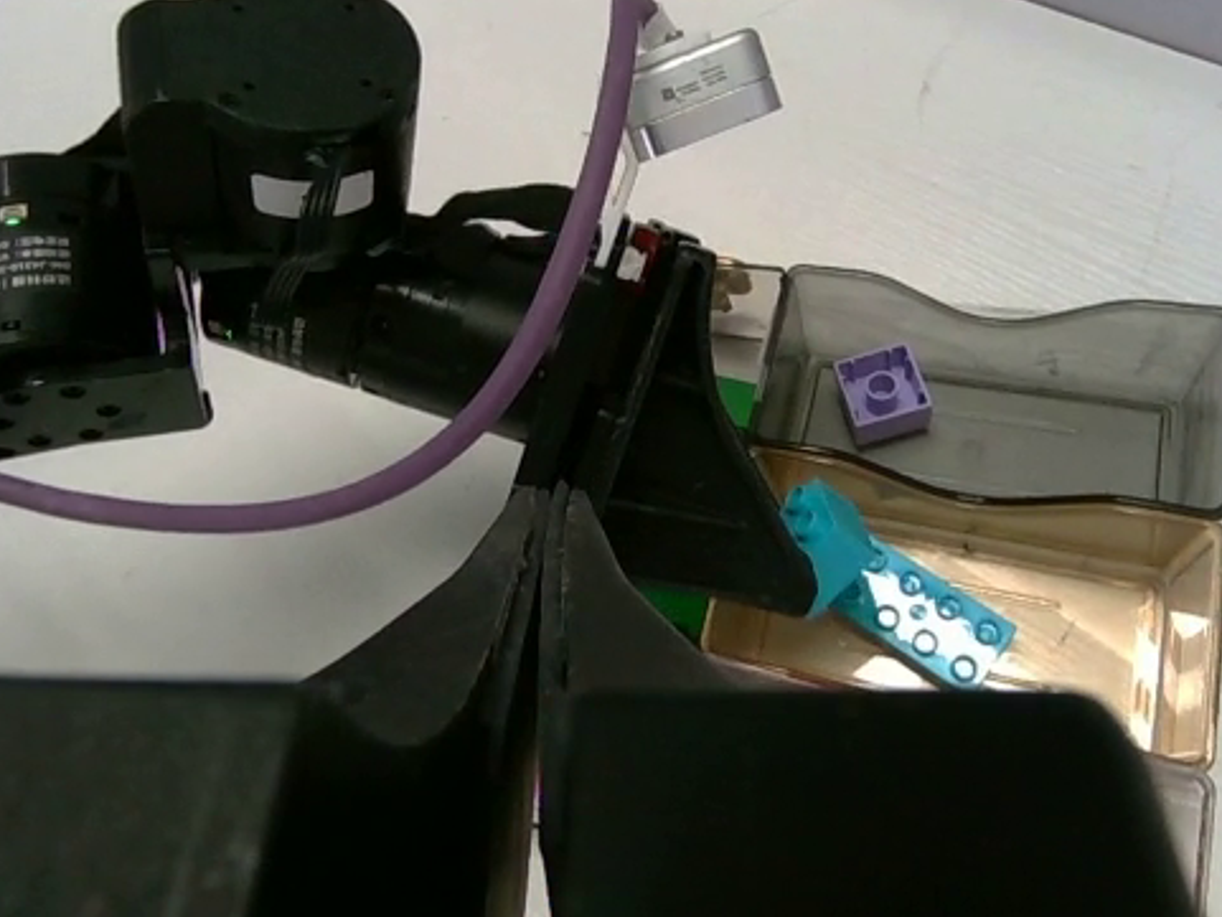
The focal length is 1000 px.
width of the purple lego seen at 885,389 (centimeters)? approx. 3.5 centimeters
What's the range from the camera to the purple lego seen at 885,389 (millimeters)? approx. 420 millimeters
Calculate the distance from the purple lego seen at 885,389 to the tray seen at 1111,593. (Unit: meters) approx. 0.116 meters
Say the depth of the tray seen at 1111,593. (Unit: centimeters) approx. 37.8 centimeters
